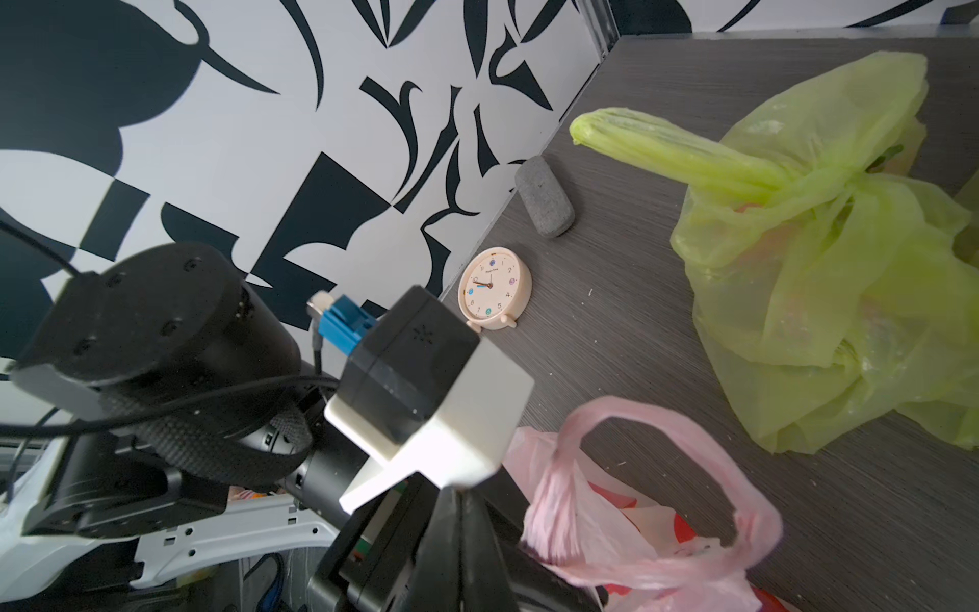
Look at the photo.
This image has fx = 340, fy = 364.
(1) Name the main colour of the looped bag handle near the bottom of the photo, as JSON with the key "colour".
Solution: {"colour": "pink"}
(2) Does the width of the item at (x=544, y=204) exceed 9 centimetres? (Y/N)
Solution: N
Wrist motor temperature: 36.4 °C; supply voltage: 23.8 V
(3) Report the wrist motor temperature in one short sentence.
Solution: The wrist motor temperature is 36.4 °C.
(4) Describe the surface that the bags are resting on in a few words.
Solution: A dark grey, wood-grain surface
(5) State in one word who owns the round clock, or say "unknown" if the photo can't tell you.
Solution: Unknown
